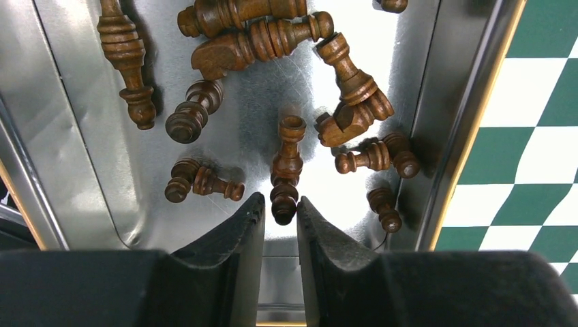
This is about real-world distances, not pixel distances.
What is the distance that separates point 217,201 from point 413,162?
0.116m

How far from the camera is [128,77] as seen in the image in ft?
0.436

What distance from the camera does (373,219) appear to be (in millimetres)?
193

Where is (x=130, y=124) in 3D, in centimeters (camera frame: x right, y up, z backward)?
(-8.3, 2.3, -15.9)

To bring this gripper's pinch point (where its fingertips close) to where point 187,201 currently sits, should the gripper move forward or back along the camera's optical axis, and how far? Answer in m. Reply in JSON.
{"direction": "forward", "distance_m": 0.037}

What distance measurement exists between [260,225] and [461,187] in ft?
0.460

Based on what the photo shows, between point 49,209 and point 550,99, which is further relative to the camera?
point 550,99

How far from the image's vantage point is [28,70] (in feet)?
0.415

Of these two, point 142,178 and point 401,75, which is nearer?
point 401,75

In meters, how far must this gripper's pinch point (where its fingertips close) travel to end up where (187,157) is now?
0.061

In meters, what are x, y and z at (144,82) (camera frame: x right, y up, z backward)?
(-0.070, 0.042, -0.148)

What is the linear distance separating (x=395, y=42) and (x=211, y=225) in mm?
152

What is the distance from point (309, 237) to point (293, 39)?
84 mm

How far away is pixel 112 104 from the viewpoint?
0.153 metres

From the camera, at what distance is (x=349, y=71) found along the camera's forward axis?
13.4cm

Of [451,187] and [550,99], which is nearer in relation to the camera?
[451,187]

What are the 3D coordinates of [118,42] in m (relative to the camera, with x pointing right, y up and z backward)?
(-0.070, 0.052, -0.124)

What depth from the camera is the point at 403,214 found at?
169 millimetres

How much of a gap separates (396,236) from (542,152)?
0.100m

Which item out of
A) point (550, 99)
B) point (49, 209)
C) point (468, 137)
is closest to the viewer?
point (468, 137)

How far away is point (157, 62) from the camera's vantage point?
144mm

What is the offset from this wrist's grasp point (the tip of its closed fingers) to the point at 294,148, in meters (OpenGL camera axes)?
(0.008, 0.027, -0.004)

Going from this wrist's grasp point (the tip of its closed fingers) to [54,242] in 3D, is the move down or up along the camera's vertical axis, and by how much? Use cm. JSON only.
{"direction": "down", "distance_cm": 1.8}

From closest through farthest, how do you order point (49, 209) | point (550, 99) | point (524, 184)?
point (49, 209)
point (550, 99)
point (524, 184)

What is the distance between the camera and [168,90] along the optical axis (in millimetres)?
151

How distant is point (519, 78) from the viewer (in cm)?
15.1

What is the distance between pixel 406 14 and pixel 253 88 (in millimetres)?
80
